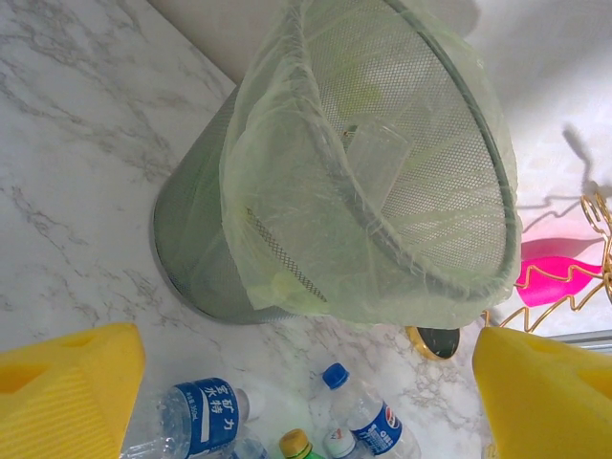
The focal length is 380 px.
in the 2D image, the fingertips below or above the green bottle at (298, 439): above
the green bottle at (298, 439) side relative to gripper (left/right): left
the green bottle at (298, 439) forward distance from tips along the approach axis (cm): 16.3
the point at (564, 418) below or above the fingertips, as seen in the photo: below
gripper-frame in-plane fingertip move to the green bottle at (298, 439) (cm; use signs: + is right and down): [-1.0, 31.5]
